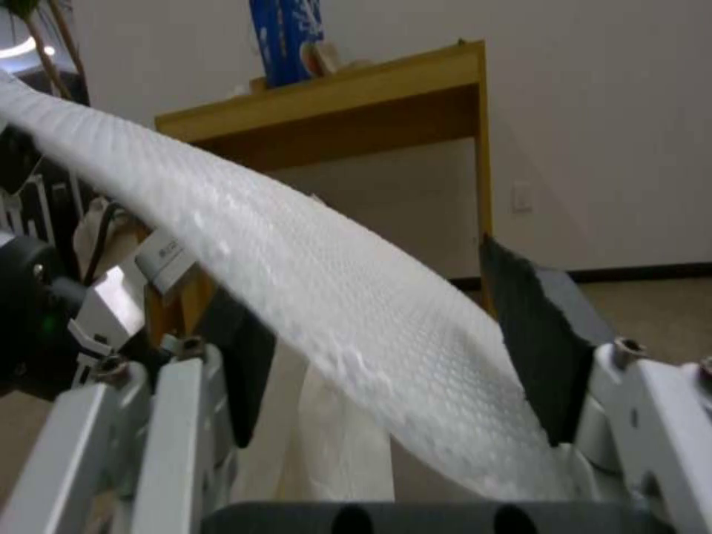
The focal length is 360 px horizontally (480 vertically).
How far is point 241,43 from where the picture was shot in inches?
70.33

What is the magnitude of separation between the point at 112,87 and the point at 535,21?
2180 millimetres

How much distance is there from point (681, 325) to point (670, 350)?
20.2 cm

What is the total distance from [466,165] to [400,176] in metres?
0.308

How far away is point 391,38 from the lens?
169.5 centimetres

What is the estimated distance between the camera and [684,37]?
144.8 centimetres

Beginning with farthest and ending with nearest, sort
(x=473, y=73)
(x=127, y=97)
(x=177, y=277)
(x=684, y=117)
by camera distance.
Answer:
1. (x=127, y=97)
2. (x=684, y=117)
3. (x=473, y=73)
4. (x=177, y=277)

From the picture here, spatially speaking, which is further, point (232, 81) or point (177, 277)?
point (232, 81)

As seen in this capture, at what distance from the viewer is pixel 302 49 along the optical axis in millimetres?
1439

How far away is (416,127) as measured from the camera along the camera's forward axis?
1.534 meters

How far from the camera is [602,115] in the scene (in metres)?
1.559

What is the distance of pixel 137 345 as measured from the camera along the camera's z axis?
215mm

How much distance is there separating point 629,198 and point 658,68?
0.402m

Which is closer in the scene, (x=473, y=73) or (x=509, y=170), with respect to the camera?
(x=473, y=73)

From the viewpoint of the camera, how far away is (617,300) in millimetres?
1464

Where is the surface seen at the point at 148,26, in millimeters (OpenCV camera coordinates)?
(-1093, -954, 1888)

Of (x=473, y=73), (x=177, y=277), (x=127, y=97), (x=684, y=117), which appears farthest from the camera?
(x=127, y=97)

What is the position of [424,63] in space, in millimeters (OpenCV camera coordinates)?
(233, -528, 1241)

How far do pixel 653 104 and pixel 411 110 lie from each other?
1.032 m

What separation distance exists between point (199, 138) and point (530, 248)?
4.989 ft

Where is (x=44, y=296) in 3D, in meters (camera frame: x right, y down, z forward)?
(-0.169, 0.011, 0.195)

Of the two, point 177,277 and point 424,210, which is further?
point 424,210

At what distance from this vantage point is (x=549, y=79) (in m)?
1.580
